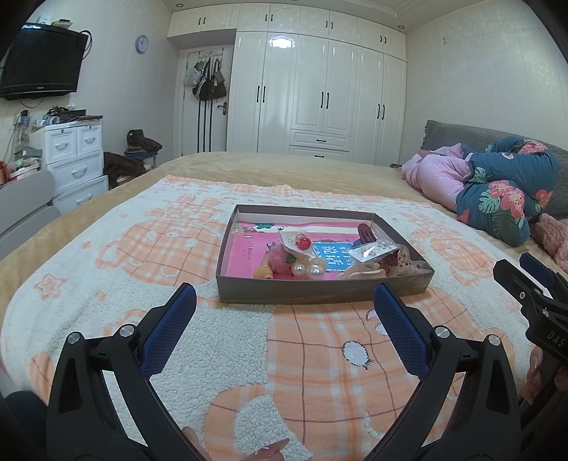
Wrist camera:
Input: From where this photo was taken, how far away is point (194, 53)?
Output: Around 93.8 inches.
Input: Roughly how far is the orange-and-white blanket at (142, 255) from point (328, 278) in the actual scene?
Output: Around 11.4 inches.
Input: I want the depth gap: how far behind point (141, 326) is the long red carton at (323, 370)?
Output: I can't find the long red carton in this picture.
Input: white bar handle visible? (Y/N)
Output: N.
